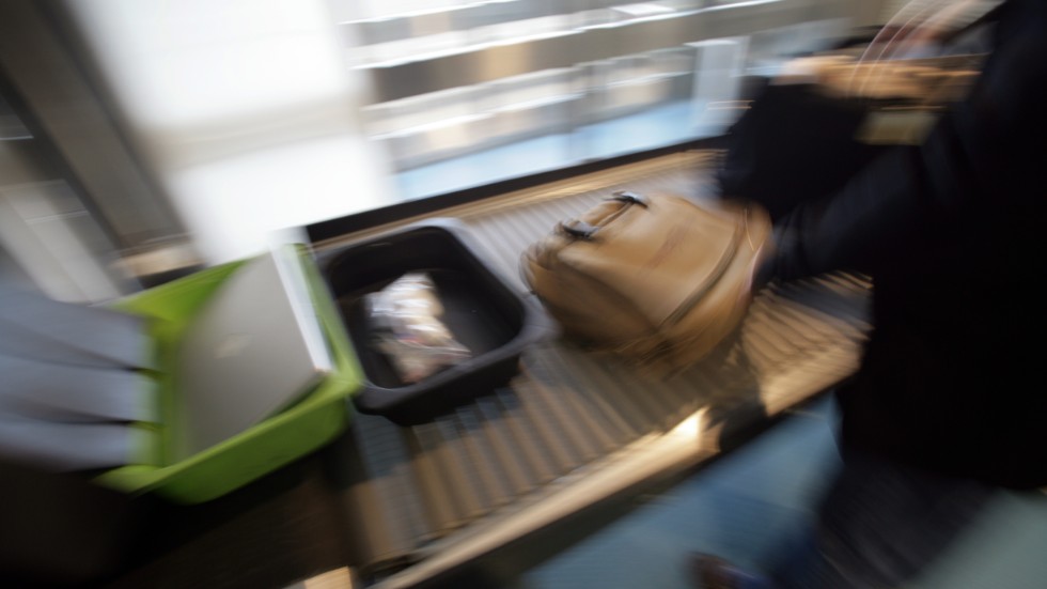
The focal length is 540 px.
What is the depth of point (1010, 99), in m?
0.586
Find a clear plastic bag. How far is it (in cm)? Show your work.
Location: (413, 328)
Edges: (391, 283), (435, 372)
Apparent span = √((435 − 391)² + (372 − 283)²) = 99 px
True span ≈ 17.2 cm
Depth = focal length × true span / apparent span = 540 × 17.2 / 99 = 93.8 cm
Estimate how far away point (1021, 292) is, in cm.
67.6
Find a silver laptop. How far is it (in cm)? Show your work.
Location: (248, 353)
Edges: (182, 458), (299, 261)
Apparent span = √((299 − 182)² + (458 − 261)²) = 229 px
True span ≈ 34.4 cm
Depth = focal length × true span / apparent span = 540 × 34.4 / 229 = 81.1 cm
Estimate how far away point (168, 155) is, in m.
1.222
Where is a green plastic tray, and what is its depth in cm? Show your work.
Location: (253, 440)
Edges: (121, 490), (334, 306)
Apparent span = √((334 − 121)² + (490 − 306)²) = 281 px
True span ≈ 39.6 cm
Depth = focal length × true span / apparent span = 540 × 39.6 / 281 = 76.1 cm
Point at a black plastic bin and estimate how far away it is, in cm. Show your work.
Location: (463, 315)
Edges: (337, 249), (510, 377)
Apparent span = √((510 − 337)² + (377 − 249)²) = 215 px
True span ≈ 41.3 cm
Depth = focal length × true span / apparent span = 540 × 41.3 / 215 = 103.7 cm
